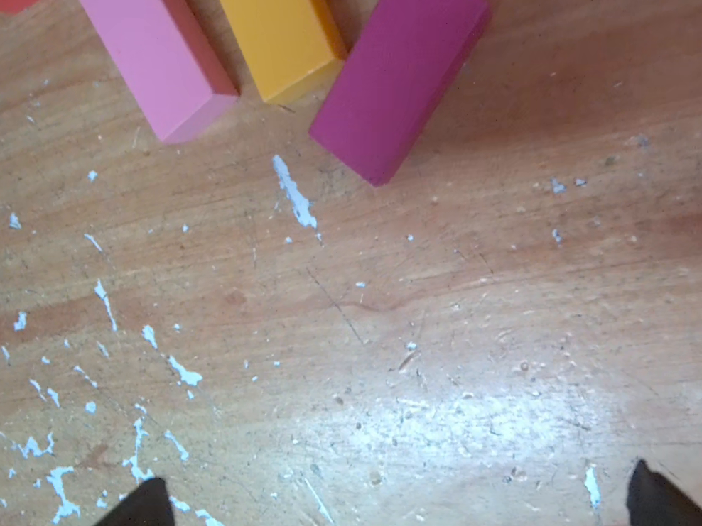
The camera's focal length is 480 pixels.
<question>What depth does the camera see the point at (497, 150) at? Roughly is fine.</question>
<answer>6 in</answer>
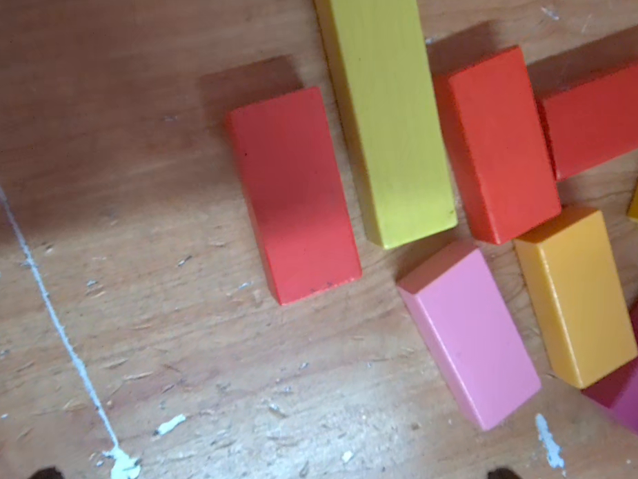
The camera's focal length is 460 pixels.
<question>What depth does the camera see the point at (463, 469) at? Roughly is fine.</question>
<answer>8 in</answer>
